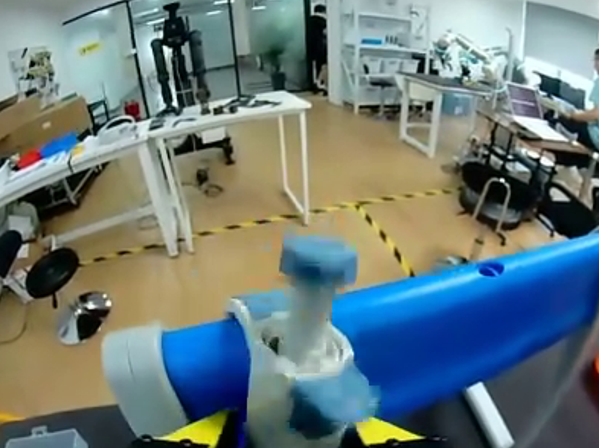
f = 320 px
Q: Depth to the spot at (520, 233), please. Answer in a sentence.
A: Along the camera's viewing axis, the spot at (520, 233) is 192.6 centimeters out.
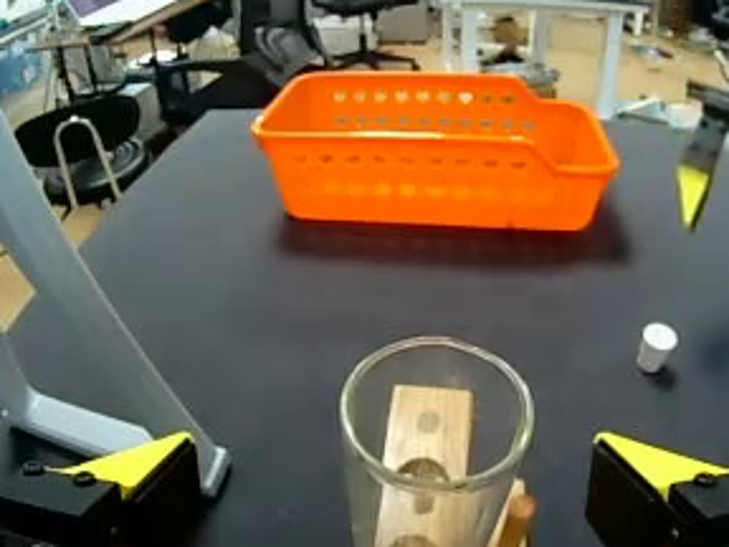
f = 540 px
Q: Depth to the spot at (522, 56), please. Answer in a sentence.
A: Along the camera's viewing axis, the spot at (522, 56) is 254.5 centimeters out.
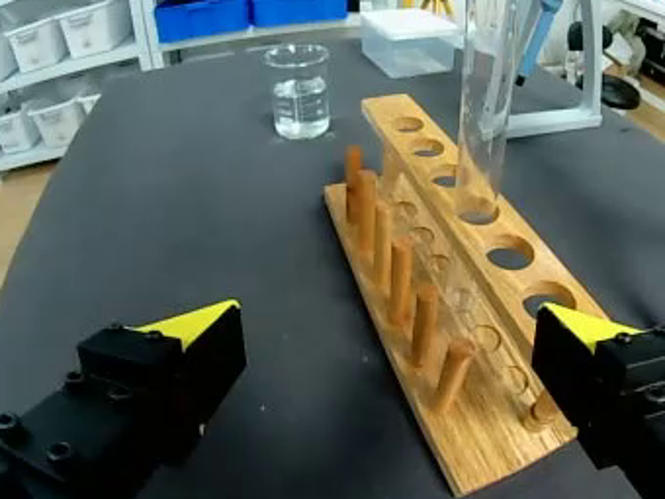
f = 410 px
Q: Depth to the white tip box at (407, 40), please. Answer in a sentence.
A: Along the camera's viewing axis, the white tip box at (407, 40) is 47.8 centimeters out.
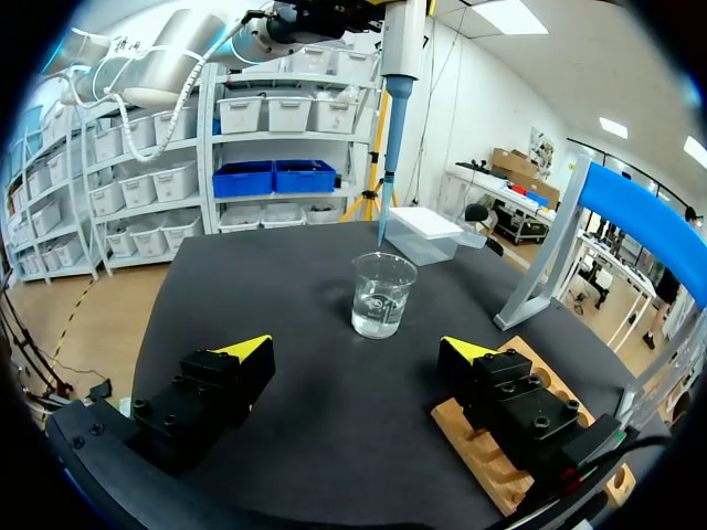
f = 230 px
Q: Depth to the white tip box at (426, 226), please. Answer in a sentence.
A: Along the camera's viewing axis, the white tip box at (426, 226) is 40.6 centimeters out.
